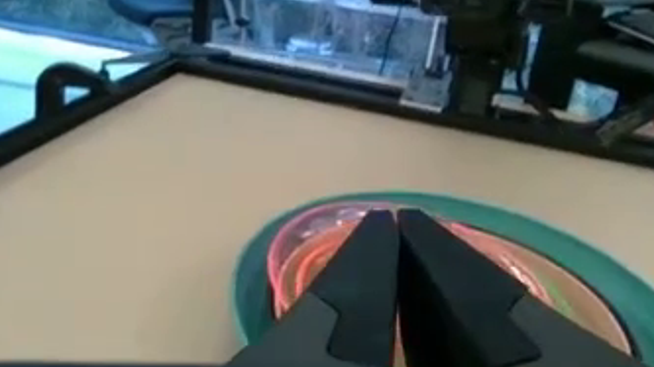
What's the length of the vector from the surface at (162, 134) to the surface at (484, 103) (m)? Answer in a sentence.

The straight-line distance between the surface at (162, 134) and the surface at (484, 103) is 0.360m.

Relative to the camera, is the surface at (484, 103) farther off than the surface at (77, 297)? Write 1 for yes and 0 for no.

1

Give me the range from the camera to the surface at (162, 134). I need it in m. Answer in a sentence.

The surface at (162, 134) lies at roughly 0.594m from the camera.

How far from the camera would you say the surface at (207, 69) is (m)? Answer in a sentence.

The depth of the surface at (207, 69) is 0.770m.

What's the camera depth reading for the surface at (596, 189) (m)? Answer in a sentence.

Relative to the camera, the surface at (596, 189) sits at a depth of 0.621m.

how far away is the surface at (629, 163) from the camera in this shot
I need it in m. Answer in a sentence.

From the viewpoint of this photo, the surface at (629, 163) is 0.695m away.

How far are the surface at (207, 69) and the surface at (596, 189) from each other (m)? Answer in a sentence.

From the surface at (207, 69) to the surface at (596, 189) it is 0.459m.

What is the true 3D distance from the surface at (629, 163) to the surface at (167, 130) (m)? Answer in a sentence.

The distance separating the surface at (629, 163) and the surface at (167, 130) is roughly 0.493m.

